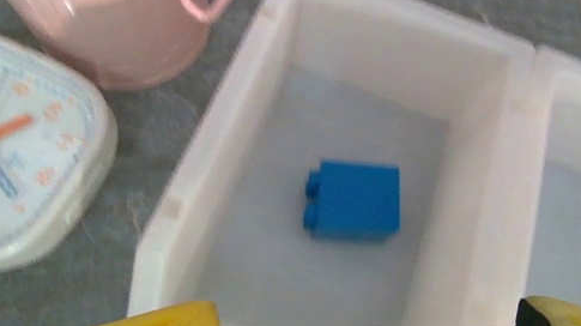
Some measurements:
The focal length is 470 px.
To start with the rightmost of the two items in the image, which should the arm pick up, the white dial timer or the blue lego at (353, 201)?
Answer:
the blue lego
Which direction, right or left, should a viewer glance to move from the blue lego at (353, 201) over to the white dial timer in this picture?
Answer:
left
